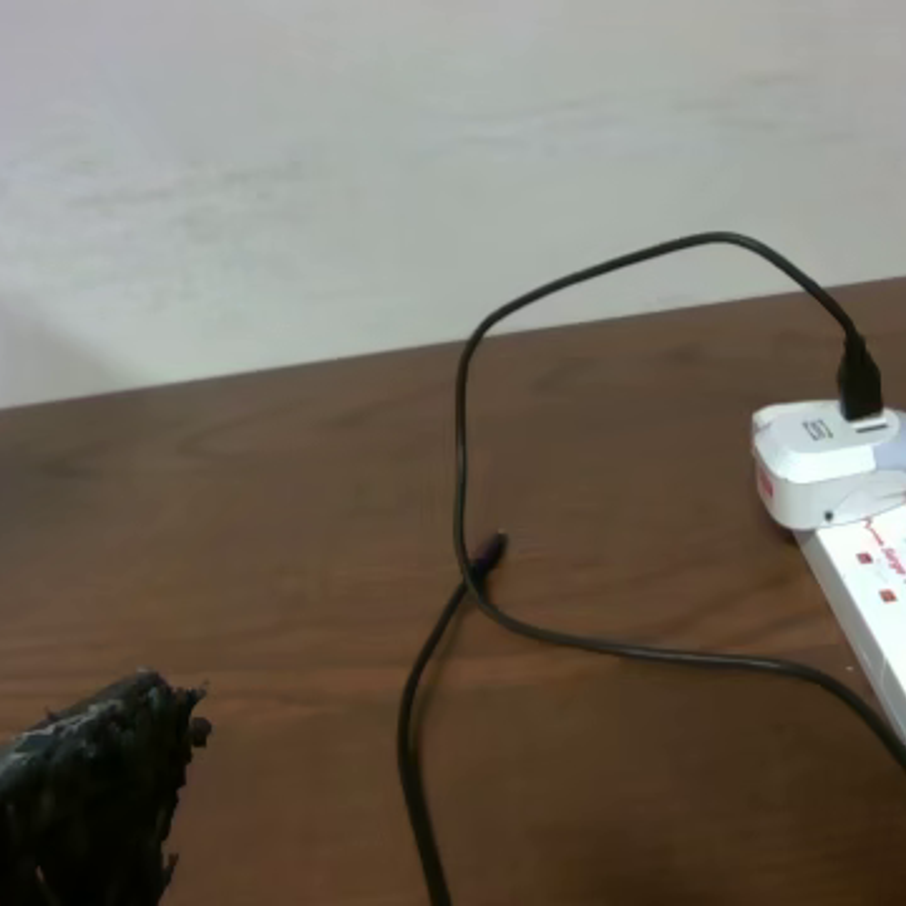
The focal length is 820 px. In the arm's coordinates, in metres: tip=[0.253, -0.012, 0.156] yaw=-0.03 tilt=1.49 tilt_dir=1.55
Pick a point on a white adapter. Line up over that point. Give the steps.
White adapter: pixel (831, 461)
Spot straight below the gripper: below the picture
Gap right in the picture ≈ 0.088 m
Gap up in the picture ≈ 0.220 m
Picture right, in the arm's axes = (cos(yaw), sin(yaw)) = (cos(-0.03), sin(-0.03)) = (1.000, -0.030)
Picture up, in the arm's axes = (-sin(yaw), cos(yaw)) = (0.030, 1.000)
Move = gap right * picture right + gap up * picture up = 0.088 * (1.000, -0.030) + 0.220 * (0.030, 1.000) = (0.095, 0.217) m
New position = tip + move = (0.253, -0.012) + (0.095, 0.217) = (0.348, 0.205) m
Length of the move = sqrt(0.095^2 + 0.217^2) = 0.237 m
Lined up to begin with (within 0.02 m)? 0.237 >= 0.02, so no
